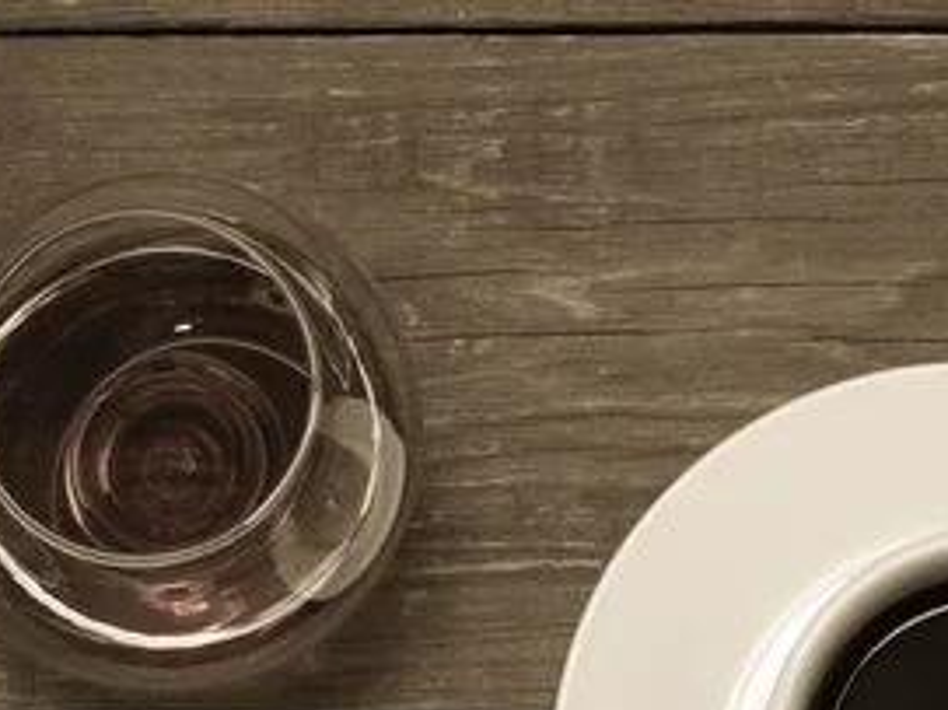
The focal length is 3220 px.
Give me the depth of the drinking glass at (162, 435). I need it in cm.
57.1 cm
